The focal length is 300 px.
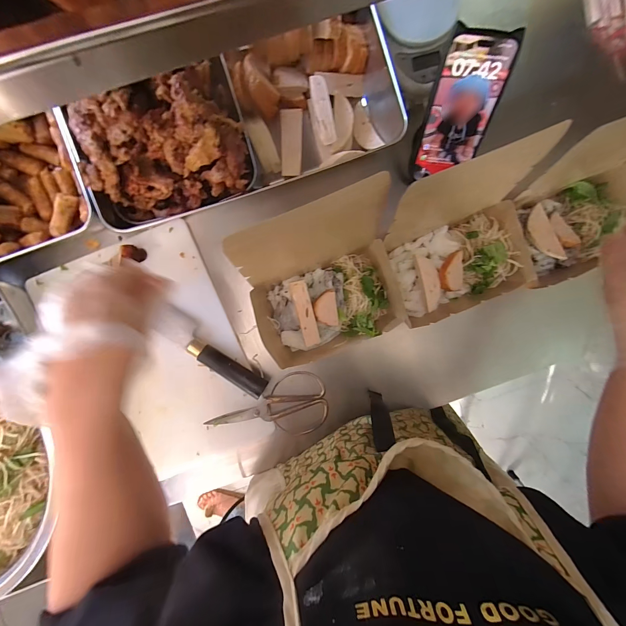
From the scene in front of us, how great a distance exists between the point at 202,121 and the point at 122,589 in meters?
0.42

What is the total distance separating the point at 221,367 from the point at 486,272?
405mm

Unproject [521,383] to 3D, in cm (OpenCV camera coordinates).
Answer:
(89.1, 30.0, 127.4)

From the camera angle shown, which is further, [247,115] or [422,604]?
[247,115]

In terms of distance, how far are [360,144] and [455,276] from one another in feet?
0.78

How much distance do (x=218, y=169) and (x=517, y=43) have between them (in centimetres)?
36.1

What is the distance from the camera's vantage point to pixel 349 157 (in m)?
0.42

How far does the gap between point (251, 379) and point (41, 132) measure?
445 millimetres

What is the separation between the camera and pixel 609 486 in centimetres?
32.3

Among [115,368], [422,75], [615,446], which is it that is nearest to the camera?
[115,368]

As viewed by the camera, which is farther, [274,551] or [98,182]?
[98,182]

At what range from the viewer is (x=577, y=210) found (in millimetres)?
451

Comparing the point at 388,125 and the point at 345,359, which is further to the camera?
the point at 345,359

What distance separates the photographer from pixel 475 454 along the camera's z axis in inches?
15.23

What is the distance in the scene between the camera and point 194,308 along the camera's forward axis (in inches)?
17.75

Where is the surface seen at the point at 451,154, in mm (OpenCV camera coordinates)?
(193, -221, 417)

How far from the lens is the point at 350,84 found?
43.5 centimetres

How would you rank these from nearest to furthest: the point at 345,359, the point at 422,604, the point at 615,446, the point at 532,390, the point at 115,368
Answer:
the point at 422,604, the point at 115,368, the point at 615,446, the point at 345,359, the point at 532,390

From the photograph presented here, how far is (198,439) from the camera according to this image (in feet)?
1.52

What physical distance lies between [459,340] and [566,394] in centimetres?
99.3

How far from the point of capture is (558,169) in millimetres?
415

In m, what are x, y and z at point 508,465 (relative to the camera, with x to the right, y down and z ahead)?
(0.854, 0.666, 1.303)

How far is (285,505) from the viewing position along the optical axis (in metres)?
0.23
